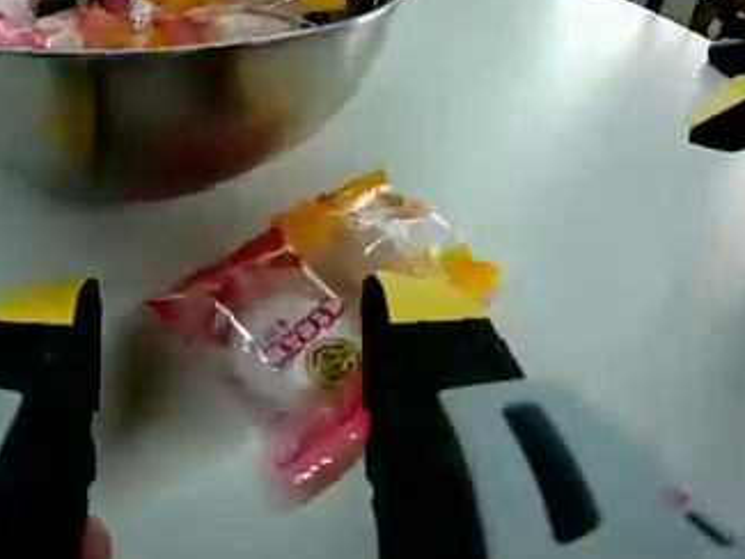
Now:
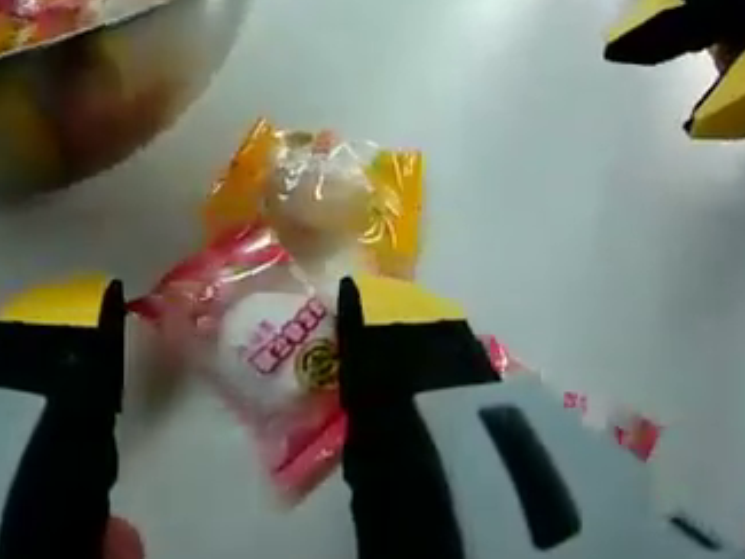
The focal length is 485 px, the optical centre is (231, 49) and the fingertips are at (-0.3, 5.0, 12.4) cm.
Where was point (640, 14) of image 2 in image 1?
[724, 101]
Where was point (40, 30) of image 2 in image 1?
[163, 37]
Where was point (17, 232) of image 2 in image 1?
[99, 233]
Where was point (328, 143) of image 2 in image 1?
[407, 198]
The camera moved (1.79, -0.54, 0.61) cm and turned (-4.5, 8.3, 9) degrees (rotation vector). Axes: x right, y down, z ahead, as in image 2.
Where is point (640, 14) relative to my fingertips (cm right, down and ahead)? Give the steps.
Same point in image 1: (724, 101)
Lens distortion: too large to triangulate
Depth by eye ≈ 14.1 cm
Right of the camera ≈ 16.3 cm
Down from the camera ≈ -1.4 cm
From the fingertips = (right, down, depth) - fingertips = (16.3, -1.4, 14.1) - (-0.3, 5.0, 12.4) = (16.6, -6.4, 1.7) cm
If I closed now, would that point be between the fingertips? no
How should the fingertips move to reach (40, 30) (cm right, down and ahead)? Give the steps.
Same point in image 1: (163, 37)
Lens distortion: too large to triangulate
Depth by eye ≈ 15.6 cm
Right of the camera ≈ -6.5 cm
Down from the camera ≈ -0.6 cm
From the fingertips = (right, down, depth) - fingertips = (-6.5, -0.6, 15.6) - (-0.3, 5.0, 12.4) = (-6.2, -5.6, 3.2) cm
If I closed now, would that point be between the fingertips? no
